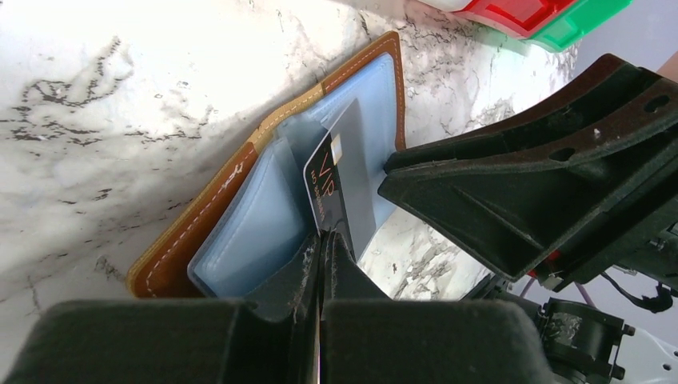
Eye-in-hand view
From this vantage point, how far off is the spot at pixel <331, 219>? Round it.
6 inches
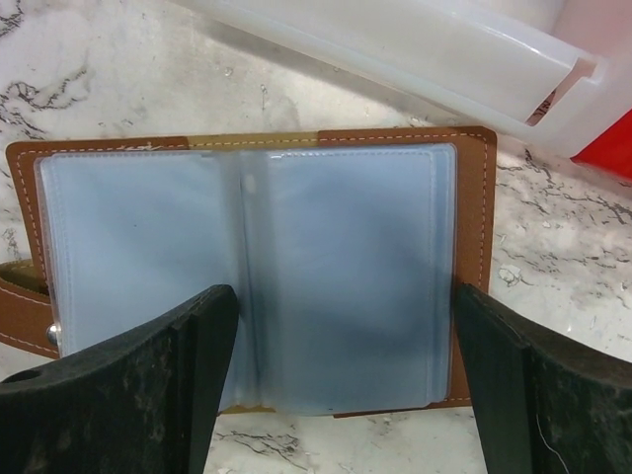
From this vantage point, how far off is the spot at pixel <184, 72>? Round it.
6 inches
